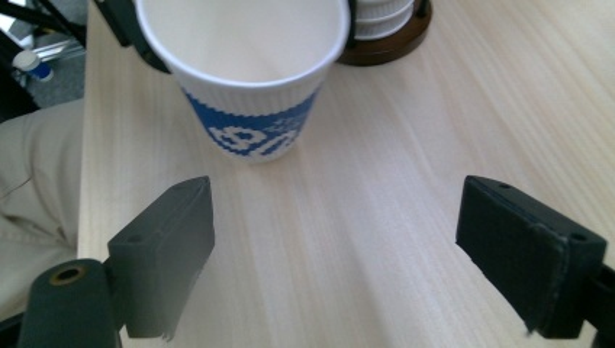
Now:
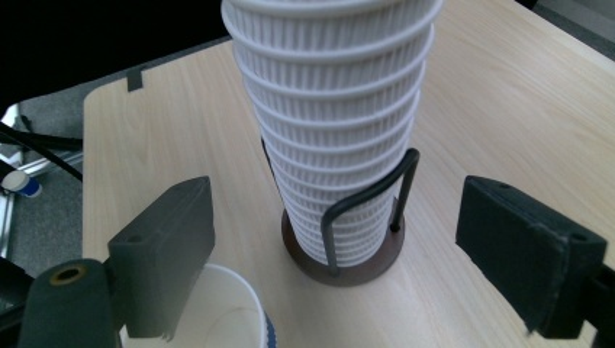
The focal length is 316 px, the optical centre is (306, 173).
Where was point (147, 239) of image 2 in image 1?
on the gripper
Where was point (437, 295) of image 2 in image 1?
[456, 80]
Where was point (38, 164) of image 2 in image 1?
[50, 49]
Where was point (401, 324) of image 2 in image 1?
[414, 100]
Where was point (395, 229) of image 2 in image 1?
[421, 15]
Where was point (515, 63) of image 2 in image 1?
out of view
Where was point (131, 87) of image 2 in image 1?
out of view
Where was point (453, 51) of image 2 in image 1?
out of view
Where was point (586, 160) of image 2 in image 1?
out of view
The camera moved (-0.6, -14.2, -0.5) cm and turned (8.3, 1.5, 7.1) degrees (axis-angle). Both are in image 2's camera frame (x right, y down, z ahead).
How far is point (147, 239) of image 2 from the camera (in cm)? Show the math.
Same point in image 1: it moves with the camera, so can't triangulate
Estimated depth: about 5.9 cm
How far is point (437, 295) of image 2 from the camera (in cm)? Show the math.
Same point in image 1: (456, 80)
Lens distortion: small
With the camera's turn undone = (456, 80) rotated by (-8.3, -1.5, -7.1) degrees = (432, 112)
Disparity in y = 112 - 295 = -183 px
Pixels from centre = 112 - 173 = -61 px
Depth = (focal length * move down - pixels from centre * move ahead) / disparity = (316 * (-14.2) - (-61) * (-0.5)) / (-183) = (-4487.2 - 30.5) / (-183) = -4517.7 / (-183) = 24.7 cm
